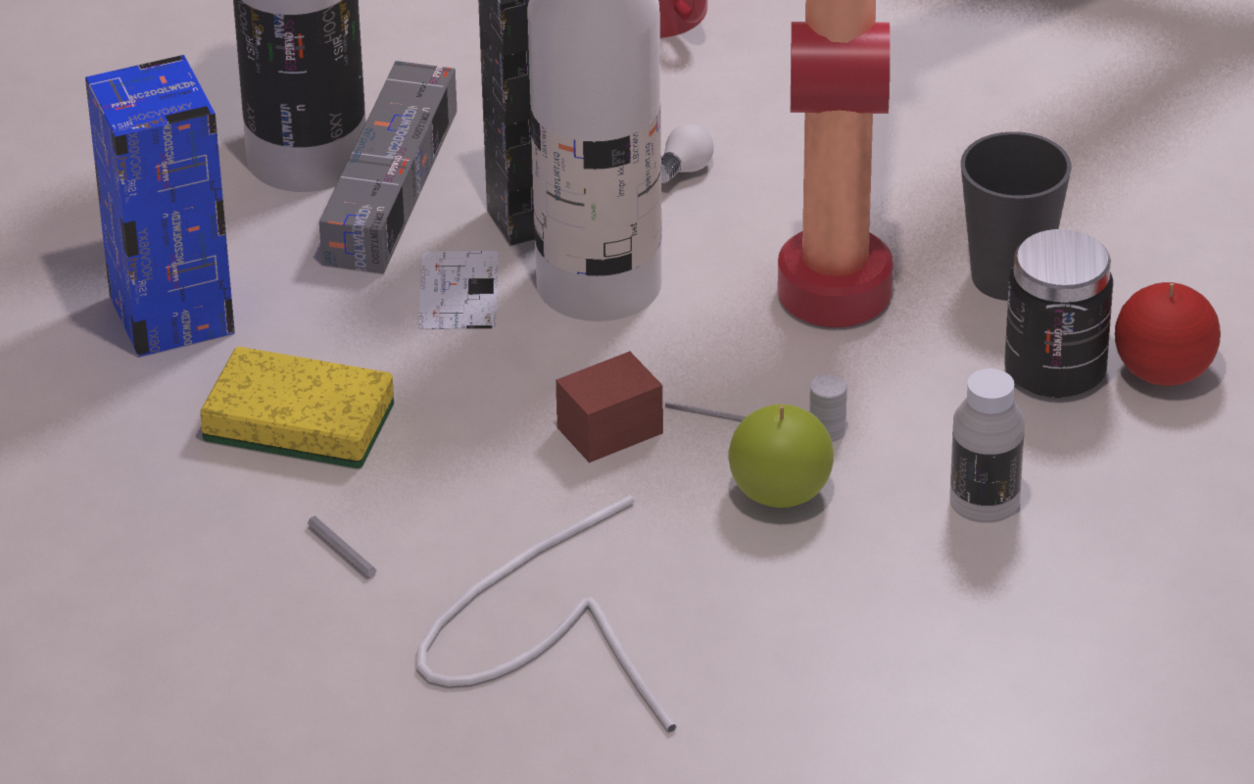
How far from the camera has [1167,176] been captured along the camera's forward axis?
318.9 centimetres

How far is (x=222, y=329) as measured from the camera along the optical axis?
10.031ft

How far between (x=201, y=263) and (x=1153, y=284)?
64.6cm

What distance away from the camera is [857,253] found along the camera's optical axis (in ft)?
9.982

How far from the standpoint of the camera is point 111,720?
2771mm

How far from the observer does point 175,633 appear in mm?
2832

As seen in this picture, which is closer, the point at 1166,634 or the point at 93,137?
the point at 1166,634

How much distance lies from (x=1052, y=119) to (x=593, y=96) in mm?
447

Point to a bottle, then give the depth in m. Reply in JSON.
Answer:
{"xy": [987, 449], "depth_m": 2.863}

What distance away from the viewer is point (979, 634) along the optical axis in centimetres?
282.2

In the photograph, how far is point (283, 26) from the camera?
3095 mm

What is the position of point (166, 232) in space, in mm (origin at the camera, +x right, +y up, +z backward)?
(-311, 107, -2988)

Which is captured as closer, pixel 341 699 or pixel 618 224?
pixel 341 699

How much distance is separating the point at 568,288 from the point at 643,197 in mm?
89

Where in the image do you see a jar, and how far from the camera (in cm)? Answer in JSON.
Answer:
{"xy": [1059, 314], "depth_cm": 294.7}

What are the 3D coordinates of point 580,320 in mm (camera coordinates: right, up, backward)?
(-32, 49, -3070)

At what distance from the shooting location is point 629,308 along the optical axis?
306.9 cm

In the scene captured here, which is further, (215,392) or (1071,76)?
(1071,76)

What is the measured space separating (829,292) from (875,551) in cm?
23.2
